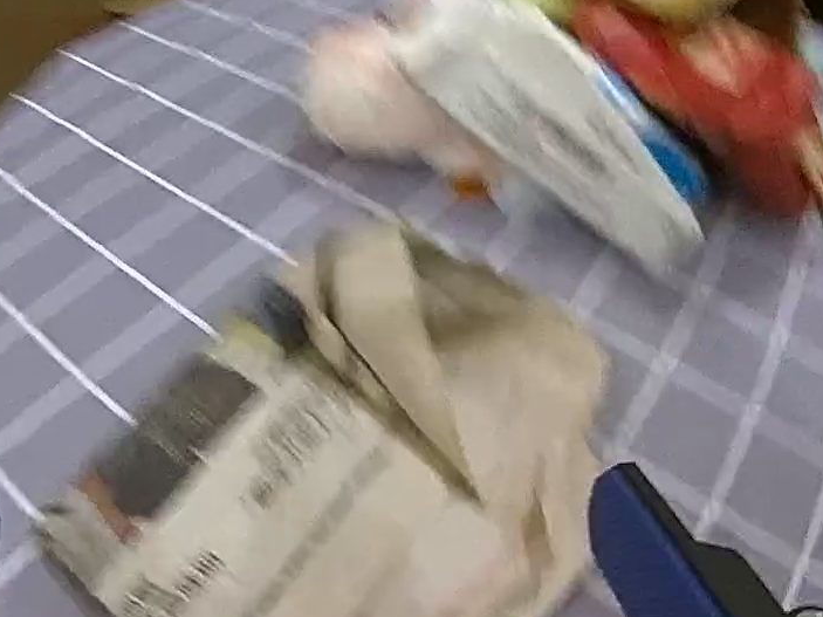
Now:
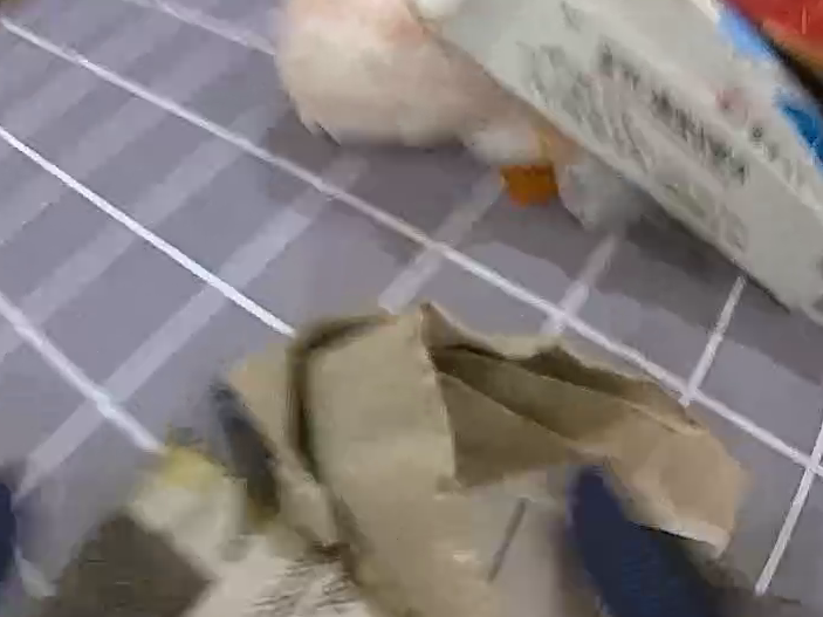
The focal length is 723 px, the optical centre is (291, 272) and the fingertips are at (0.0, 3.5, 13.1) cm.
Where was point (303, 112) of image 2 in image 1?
[319, 130]
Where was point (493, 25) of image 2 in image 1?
[450, 81]
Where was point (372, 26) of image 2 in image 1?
[371, 75]
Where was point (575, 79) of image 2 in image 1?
[502, 116]
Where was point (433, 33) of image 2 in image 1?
[412, 83]
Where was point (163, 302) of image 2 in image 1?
[215, 248]
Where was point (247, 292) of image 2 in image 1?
[278, 244]
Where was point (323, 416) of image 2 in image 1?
[340, 286]
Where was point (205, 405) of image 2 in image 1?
[253, 299]
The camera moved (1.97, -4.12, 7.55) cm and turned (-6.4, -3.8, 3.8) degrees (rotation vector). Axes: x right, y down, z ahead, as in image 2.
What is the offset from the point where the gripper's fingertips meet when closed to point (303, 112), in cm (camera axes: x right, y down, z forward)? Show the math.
Same point in image 1: (319, 130)
Lens distortion: small
Corrected for the turn = (319, 130) rotated by (6.4, 3.8, -3.8) degrees = (356, 40)
Parallax in y = 40 - 112 = -72 px
Pixels from centre = 40 - 272 = -232 px
Depth = (focal length × move down - pixels from centre × move ahead) / parallax = (723 × (-4.12) - (-232) × 7.55) / (-72) = (-2978.76 - (-1751.6)) / (-72) = -1227.16 / (-72) = 17.0 cm
Right of the camera = (x - centre x) × depth / focal length = (303 - 291) × 17.0 / 723 = 0.3 cm
Down from the camera = (y - centre y) × depth / focal length = (112 - 272) × 17.0 / 723 = -3.8 cm
From the fingertips = (right, down, depth) - fingertips = (0.3, -3.8, 17.0) - (0.0, 3.5, 13.1) = (0.3, -7.3, 3.9) cm
Would closing now pinch that exact spot? no
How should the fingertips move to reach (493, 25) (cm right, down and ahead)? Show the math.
Same point in image 1: (450, 81)
Lens distortion: large, but it has little effect on this depth
Corrected for the turn = (450, 81) rotated by (6.4, 3.8, -3.8) degrees = (492, -25)
Parallax in y = -25 - 25 = -50 px
Pixels from centre = -25 - 272 = -297 px
Depth = (focal length × move down - pixels from centre × move ahead) / parallax = (723 × (-4.12) - (-297) × 7.55) / (-50) = (-2978.76 - (-2242.35)) / (-50) = -736.41 / (-50) = 14.7 cm
Right of the camera ≈ 4.5 cm
Down from the camera ≈ -5.4 cm
From the fingertips = (right, down, depth) - fingertips = (4.5, -5.4, 14.7) - (0.0, 3.5, 13.1) = (4.5, -8.9, 1.6) cm
Would closing now pinch that exact spot? no
